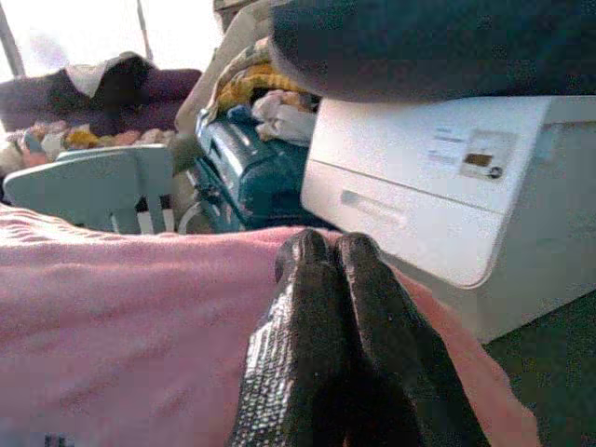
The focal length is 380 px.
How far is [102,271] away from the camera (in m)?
0.12

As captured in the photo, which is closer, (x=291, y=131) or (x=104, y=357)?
(x=104, y=357)

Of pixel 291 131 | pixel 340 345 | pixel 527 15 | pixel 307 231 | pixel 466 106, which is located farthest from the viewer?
pixel 291 131

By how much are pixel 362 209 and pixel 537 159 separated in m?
0.22

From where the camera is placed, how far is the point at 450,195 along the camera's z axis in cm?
41.4

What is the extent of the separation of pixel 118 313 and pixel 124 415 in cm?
2.7

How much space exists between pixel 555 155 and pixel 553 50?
0.10 m

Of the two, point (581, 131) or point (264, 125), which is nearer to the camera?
point (581, 131)

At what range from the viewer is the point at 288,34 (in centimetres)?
33.0

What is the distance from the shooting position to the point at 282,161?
73.7 centimetres

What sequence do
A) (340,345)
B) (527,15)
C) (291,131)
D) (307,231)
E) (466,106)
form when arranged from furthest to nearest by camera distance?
(291,131) > (466,106) > (527,15) > (307,231) > (340,345)

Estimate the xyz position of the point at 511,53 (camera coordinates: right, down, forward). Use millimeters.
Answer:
(195, -152, 346)

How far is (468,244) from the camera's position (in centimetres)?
39.2

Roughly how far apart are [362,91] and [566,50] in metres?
0.18

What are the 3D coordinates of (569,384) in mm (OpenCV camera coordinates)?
(326, 197, 457)

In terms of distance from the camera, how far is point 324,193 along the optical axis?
0.60 metres

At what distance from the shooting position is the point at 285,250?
0.10 m

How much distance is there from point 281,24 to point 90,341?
298 millimetres

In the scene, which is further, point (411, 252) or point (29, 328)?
point (411, 252)

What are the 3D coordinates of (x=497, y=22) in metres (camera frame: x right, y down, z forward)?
(0.174, -0.172, 0.330)

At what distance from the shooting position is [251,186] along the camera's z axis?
69.2cm

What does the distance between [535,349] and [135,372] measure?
1.761ft

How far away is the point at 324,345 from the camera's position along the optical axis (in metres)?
0.06
